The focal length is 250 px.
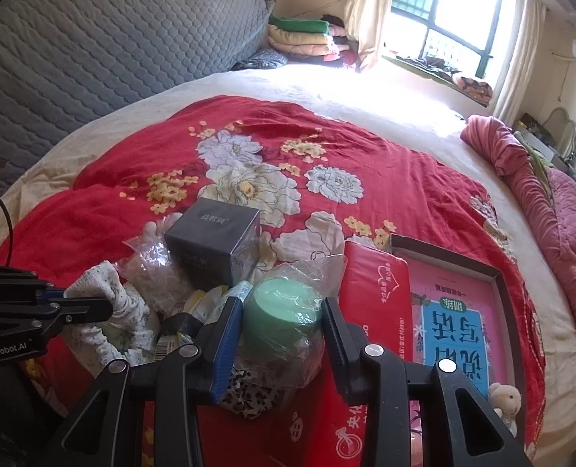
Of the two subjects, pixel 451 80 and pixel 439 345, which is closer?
pixel 439 345

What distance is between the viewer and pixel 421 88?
2104 millimetres

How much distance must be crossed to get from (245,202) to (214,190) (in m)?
0.054

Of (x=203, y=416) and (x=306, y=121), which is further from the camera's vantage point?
(x=306, y=121)

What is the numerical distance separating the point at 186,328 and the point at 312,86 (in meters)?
1.047

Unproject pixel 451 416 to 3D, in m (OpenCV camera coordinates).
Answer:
(0.044, 0.049, 0.041)

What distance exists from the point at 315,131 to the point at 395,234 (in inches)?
13.27

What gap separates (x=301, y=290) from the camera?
0.397 feet

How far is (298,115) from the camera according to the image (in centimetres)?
57.1

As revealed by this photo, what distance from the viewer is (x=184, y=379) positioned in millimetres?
61

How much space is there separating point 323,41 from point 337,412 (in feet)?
6.435

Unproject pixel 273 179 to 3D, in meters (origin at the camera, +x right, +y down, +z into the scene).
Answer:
(-0.023, -0.087, 0.394)

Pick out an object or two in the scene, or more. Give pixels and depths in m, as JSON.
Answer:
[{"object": "green sponge", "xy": [285, 310], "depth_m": 0.111}, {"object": "book", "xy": [457, 318], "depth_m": 0.252}, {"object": "red pack", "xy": [373, 286], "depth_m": 0.174}]

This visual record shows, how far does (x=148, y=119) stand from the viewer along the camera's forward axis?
1.708 ft

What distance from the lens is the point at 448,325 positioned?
24.4cm

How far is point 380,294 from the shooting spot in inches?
6.72

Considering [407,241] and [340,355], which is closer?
[340,355]

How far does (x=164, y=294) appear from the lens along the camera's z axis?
0.192 meters
